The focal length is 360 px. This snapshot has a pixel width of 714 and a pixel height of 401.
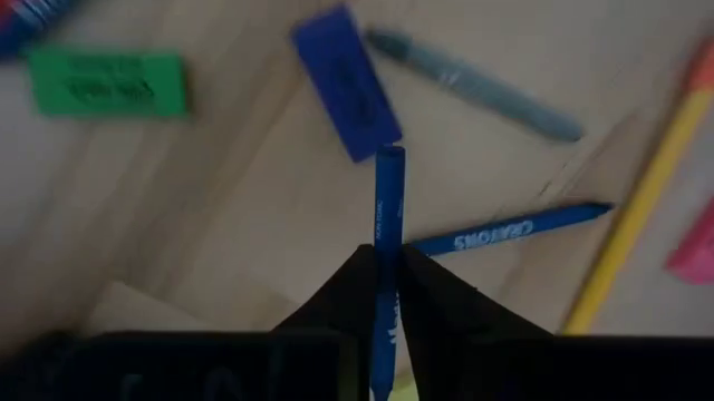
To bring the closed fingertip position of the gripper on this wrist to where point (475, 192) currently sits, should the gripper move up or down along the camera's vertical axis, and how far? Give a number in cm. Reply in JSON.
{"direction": "up", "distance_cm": 2.4}

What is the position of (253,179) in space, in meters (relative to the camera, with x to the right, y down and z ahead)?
(-0.038, -0.009, 0.131)

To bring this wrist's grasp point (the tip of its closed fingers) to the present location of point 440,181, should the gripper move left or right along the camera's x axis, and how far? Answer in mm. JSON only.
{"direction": "right", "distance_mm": 21}

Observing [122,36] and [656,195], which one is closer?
[122,36]

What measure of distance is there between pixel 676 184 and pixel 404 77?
0.128 meters

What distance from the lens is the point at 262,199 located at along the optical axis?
13.3 centimetres

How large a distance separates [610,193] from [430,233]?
3.11 inches

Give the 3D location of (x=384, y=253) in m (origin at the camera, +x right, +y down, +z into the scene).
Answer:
(0.007, 0.013, 0.094)

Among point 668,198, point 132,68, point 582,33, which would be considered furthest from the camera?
point 668,198

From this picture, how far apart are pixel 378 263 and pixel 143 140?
0.092 meters

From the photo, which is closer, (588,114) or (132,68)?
(132,68)

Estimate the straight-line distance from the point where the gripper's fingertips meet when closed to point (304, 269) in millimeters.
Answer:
46

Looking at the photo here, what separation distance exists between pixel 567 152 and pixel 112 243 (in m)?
0.177

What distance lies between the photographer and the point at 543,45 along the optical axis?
0.132 m

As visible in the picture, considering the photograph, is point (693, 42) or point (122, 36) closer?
point (122, 36)

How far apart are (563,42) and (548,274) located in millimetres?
94

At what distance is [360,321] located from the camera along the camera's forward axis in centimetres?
6.3

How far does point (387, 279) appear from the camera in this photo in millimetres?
95

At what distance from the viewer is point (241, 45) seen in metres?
0.120

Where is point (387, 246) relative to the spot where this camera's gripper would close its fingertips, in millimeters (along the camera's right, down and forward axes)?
(-3, -8, -16)

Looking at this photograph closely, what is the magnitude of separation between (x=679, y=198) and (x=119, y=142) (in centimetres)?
22.4

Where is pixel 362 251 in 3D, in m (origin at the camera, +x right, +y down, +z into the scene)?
(0.001, 0.013, 0.101)

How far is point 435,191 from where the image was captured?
5.53 inches

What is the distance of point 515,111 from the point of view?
133mm

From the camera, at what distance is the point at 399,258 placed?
98 millimetres

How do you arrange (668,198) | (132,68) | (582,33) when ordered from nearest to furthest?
(132,68)
(582,33)
(668,198)

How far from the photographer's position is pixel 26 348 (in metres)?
0.134
